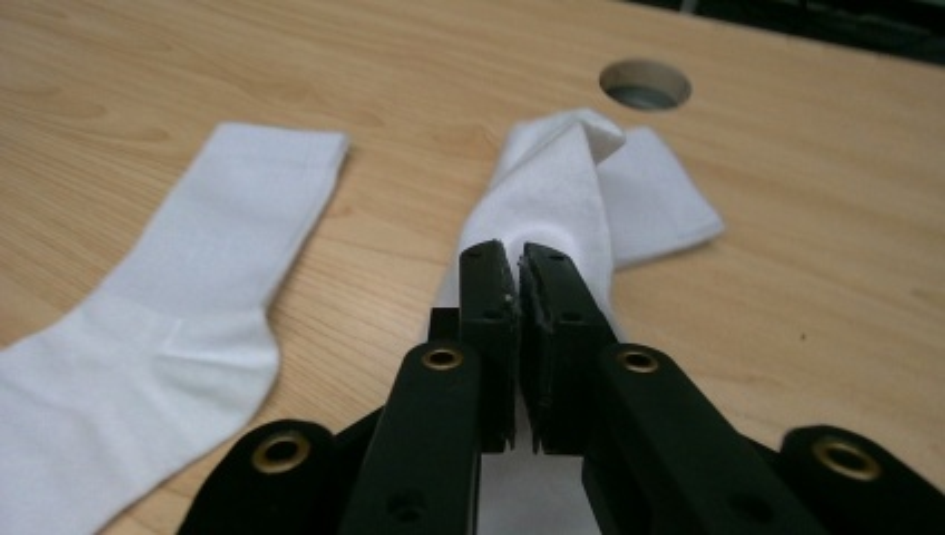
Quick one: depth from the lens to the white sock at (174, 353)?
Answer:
172 millimetres
